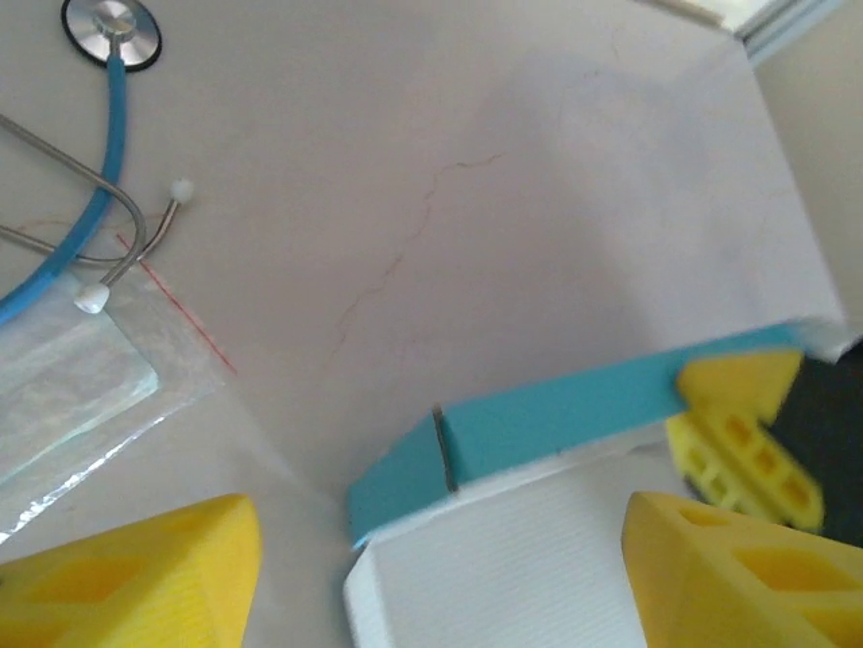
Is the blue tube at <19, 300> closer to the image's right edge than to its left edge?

No.

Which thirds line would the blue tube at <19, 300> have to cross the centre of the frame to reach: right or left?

Right.

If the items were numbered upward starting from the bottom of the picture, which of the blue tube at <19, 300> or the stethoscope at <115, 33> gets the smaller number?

The blue tube.

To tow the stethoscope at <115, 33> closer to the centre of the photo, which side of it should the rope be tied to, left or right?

Right.

